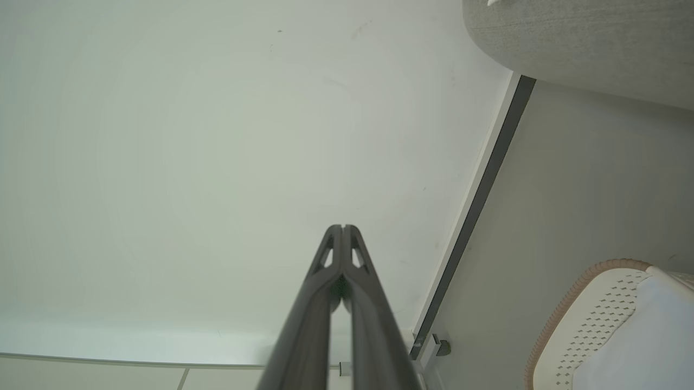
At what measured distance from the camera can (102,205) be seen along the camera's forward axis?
0.706m

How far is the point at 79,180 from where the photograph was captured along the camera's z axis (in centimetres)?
66.3

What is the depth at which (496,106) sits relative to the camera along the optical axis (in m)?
0.645

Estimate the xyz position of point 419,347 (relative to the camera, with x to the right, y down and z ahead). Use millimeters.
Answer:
(316, 565, 1122)

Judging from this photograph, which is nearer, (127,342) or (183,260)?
(183,260)

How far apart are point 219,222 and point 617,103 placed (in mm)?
931

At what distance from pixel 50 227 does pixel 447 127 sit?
1.142 meters

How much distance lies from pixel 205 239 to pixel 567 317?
2.847ft

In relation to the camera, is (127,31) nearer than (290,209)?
Yes

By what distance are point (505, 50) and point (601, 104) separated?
0.329 meters

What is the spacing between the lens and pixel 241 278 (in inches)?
35.09

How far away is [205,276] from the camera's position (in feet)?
2.868

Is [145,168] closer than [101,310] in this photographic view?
Yes

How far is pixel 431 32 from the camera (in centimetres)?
55.3

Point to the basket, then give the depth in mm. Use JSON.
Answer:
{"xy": [585, 303], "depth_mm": 363}

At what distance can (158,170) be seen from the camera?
26.48 inches

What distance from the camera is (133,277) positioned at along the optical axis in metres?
0.852

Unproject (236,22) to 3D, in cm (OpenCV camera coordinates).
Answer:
(-22.0, -39.0, 52.1)
